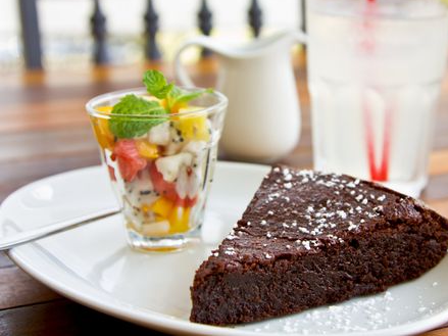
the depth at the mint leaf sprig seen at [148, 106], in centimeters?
roughly 51.7 centimeters
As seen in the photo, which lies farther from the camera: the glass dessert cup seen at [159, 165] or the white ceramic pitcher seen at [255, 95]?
the white ceramic pitcher
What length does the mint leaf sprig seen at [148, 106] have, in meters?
roughly 0.051 meters
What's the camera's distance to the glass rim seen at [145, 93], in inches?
roughly 22.4 inches
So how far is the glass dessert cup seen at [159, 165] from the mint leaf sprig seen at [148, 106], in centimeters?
roughly 2.8 centimeters
